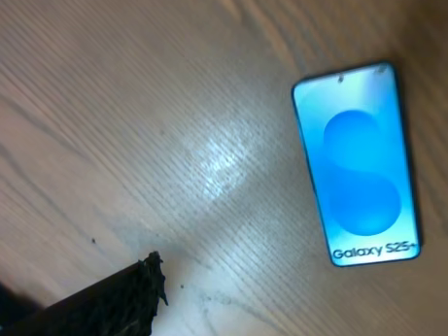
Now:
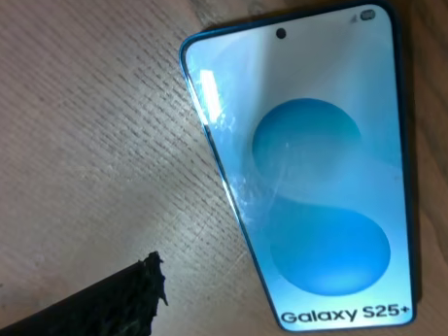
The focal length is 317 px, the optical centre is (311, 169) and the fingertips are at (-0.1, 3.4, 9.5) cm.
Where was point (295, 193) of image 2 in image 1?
[344, 163]
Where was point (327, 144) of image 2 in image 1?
[360, 134]
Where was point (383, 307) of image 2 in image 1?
[398, 244]
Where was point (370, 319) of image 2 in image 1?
[390, 254]
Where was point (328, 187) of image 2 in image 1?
[362, 160]
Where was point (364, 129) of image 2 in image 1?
[381, 125]
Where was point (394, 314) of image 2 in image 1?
[405, 249]
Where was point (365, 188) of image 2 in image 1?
[383, 161]
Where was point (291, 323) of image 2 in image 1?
[339, 259]
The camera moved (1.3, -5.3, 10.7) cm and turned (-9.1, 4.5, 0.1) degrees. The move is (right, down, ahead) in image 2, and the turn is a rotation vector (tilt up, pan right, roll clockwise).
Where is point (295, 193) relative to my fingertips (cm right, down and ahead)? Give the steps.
In image 1: (344, 163)
Lens distortion: small
With the camera's turn undone = (344, 163) rotated by (9.1, -4.5, -0.1) degrees = (319, 112)
Disparity in y = 112 - 193 = -81 px
Pixels from centre = 112 - 169 = -57 px
Depth = (focal length · move down - pixels from centre · move ahead) / disparity = (317 · (-5.3) - (-57) · 10.7) / (-81) = (-1680.1 - (-609.9)) / (-81) = -1070.2 / (-81) = 13.2 cm
Right of the camera = (x - centre x) · depth / focal length = (295 - 311) · 13.2 / 317 = -0.7 cm
Down from the camera = (y - centre y) · depth / focal length = (193 - 169) · 13.2 / 317 = 1.0 cm
From the fingertips = (right, down, depth) - fingertips = (-0.7, 1.0, 13.2) - (-0.1, 3.4, 9.5) = (-0.6, -2.4, 3.7) cm
Between the fingers? no
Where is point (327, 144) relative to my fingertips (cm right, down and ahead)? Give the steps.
In image 1: (360, 134)
Lens distortion: small
With the camera's turn undone = (360, 134) rotated by (9.1, -4.5, -0.1) degrees = (336, 82)
Disparity in y = 82 - 144 = -62 px
Pixels from centre = 82 - 169 = -87 px
Depth = (focal length · move down - pixels from centre · move ahead) / disparity = (317 · (-5.3) - (-87) · 10.7) / (-62) = (-1680.1 - (-930.9)) / (-62) = -749.2 / (-62) = 12.1 cm
Right of the camera = (x - centre x) · depth / focal length = (327 - 311) · 12.1 / 317 = 0.6 cm
Down from the camera = (y - centre y) · depth / focal length = (144 - 169) · 12.1 / 317 = -1.0 cm
From the fingertips = (right, down, depth) - fingertips = (0.6, -1.0, 12.1) - (-0.1, 3.4, 9.5) = (0.7, -4.4, 2.6) cm
Between the fingers? no
